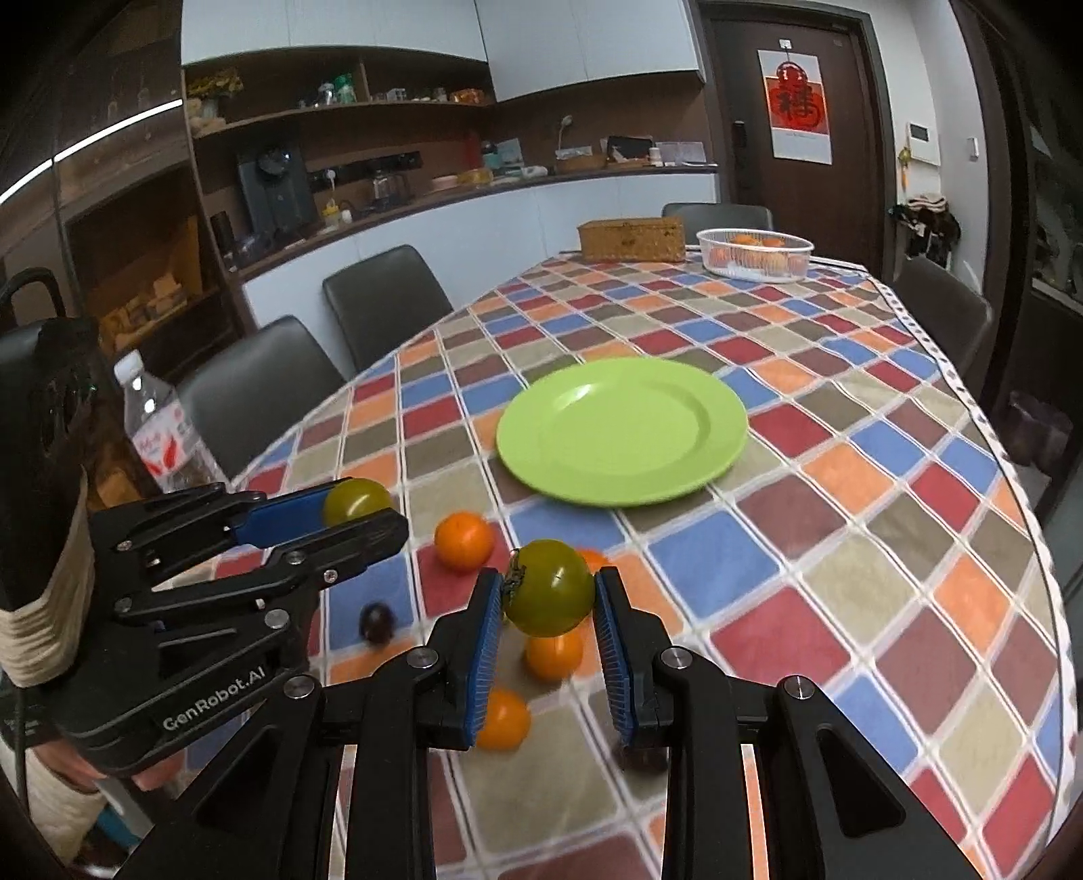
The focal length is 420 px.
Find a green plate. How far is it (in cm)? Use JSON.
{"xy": [618, 432], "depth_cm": 36.0}
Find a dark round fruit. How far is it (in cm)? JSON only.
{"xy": [378, 621], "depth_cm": 22.5}
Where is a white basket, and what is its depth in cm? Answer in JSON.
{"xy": [727, 258], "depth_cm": 71.3}
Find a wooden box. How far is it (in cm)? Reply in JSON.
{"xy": [652, 239], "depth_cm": 83.7}
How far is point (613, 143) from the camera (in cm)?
162.1
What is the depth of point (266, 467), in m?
0.443
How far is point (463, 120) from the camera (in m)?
1.638
